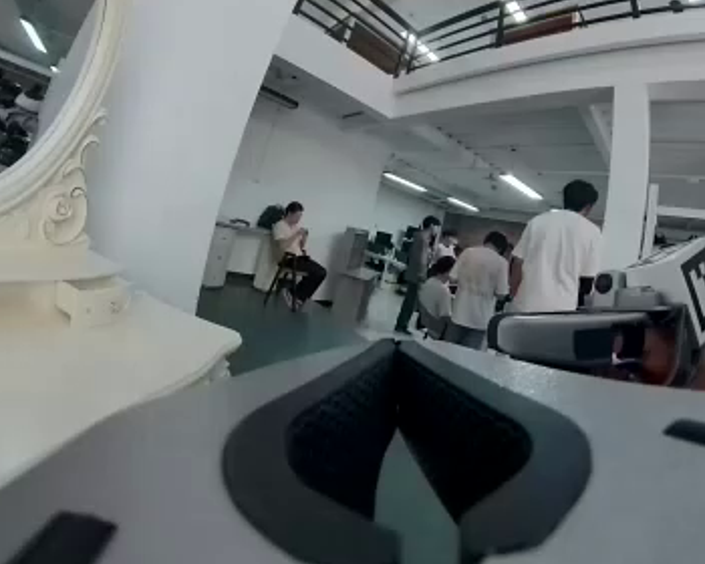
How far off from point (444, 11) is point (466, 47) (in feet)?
4.564

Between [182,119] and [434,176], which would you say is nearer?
[182,119]

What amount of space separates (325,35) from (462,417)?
323.1cm

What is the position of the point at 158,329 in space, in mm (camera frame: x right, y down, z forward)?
(-416, 118, 629)

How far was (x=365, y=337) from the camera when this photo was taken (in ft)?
11.340

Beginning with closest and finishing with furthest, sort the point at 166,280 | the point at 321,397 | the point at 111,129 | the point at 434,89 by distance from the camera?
the point at 321,397
the point at 111,129
the point at 166,280
the point at 434,89

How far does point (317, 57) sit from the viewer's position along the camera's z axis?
2.320 metres

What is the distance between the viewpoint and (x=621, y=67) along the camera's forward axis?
117.2cm

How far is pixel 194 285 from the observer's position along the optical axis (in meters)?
1.037

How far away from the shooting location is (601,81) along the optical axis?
1.306 m

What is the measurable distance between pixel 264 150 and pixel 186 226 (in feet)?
8.949

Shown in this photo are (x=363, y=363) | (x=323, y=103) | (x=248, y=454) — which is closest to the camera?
(x=248, y=454)

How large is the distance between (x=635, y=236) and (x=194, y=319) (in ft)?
6.578

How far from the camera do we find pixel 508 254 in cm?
265.9

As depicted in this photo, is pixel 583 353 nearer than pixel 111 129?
Yes

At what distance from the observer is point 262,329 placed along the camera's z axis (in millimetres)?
2711

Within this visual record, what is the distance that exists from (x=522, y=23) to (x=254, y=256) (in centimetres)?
372.2

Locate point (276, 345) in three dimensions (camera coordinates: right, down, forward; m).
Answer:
(-0.604, 0.519, 2.512)

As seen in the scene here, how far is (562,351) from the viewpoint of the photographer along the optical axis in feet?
0.541

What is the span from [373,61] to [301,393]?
11.938 ft

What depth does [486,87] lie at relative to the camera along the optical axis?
207.0 cm

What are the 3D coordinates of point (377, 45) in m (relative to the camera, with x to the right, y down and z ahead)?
(0.232, -2.645, 2.735)
